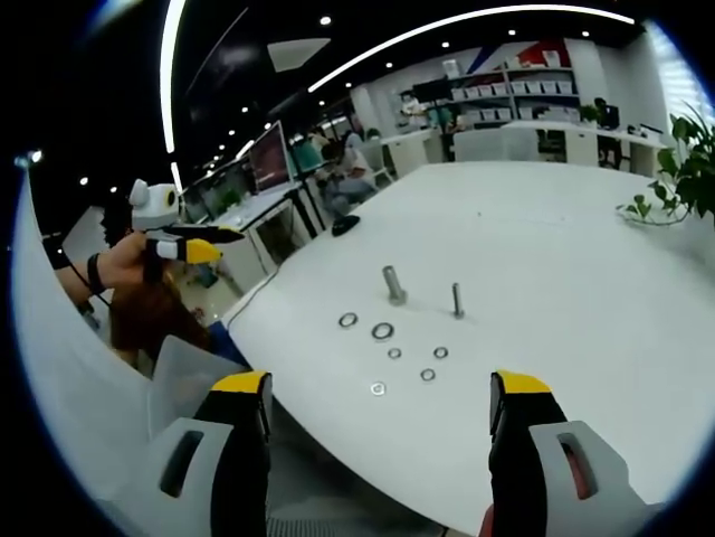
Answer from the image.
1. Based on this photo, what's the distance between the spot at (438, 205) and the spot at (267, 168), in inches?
25.9 inches
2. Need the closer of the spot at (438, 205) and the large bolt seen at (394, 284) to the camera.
the large bolt seen at (394, 284)
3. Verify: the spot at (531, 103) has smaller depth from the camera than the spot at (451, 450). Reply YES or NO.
NO
